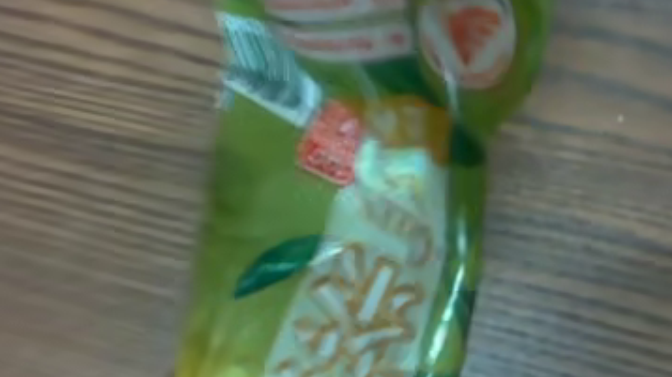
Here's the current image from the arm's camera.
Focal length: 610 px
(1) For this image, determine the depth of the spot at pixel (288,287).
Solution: 11 cm
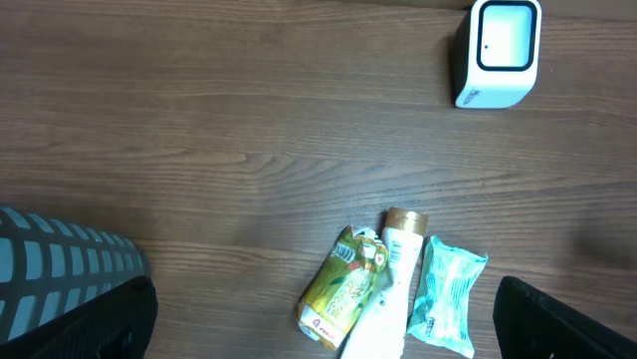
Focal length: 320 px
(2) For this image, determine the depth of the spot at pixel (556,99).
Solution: 47 cm
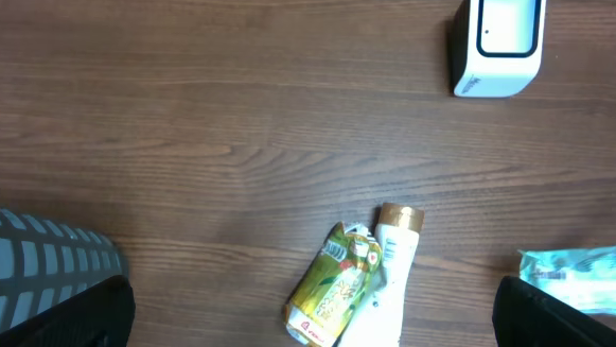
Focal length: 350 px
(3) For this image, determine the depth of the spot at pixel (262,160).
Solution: 44 cm
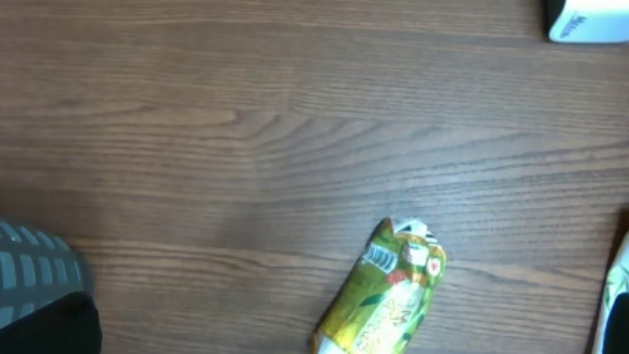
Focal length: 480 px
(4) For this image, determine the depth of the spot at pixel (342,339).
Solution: 37 cm
